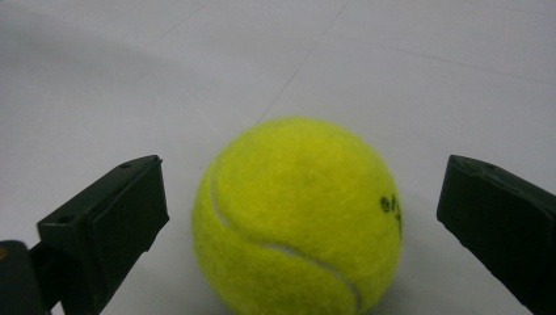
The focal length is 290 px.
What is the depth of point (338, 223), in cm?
6.4
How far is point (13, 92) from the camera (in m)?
0.190
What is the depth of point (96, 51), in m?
0.218
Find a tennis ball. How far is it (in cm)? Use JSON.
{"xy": [297, 213], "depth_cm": 6.4}
